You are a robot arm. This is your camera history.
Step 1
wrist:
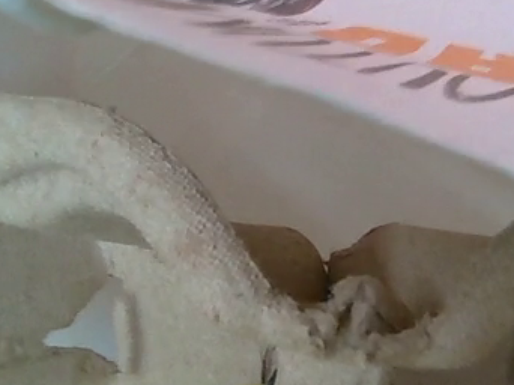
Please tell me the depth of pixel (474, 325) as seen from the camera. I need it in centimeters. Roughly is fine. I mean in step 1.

approx. 6 cm

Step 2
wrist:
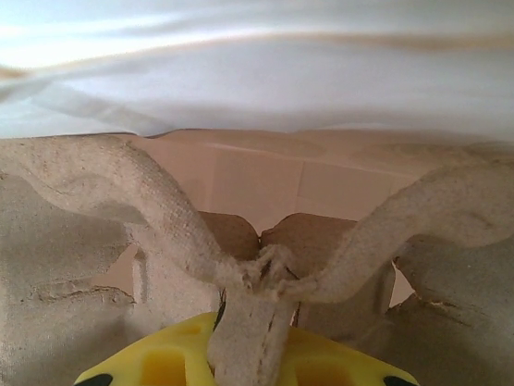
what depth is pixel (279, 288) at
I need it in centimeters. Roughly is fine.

approx. 6 cm

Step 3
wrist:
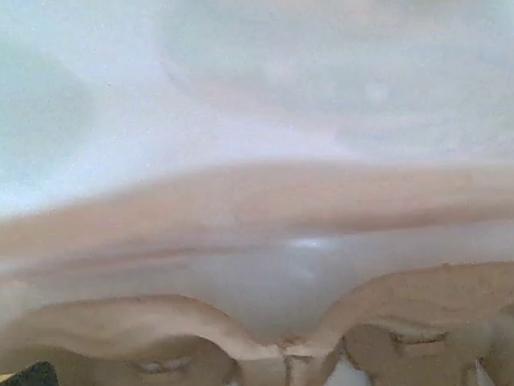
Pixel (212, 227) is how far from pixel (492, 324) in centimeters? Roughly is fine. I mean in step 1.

approx. 3 cm

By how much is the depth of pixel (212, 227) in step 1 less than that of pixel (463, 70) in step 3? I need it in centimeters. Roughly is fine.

13 cm

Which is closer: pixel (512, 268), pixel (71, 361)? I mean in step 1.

pixel (512, 268)

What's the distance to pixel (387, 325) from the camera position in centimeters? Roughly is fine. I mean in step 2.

approx. 11 cm

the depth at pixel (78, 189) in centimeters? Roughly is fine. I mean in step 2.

approx. 8 cm

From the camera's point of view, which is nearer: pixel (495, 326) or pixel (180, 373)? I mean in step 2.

pixel (180, 373)

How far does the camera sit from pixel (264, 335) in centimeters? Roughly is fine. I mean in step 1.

approx. 6 cm

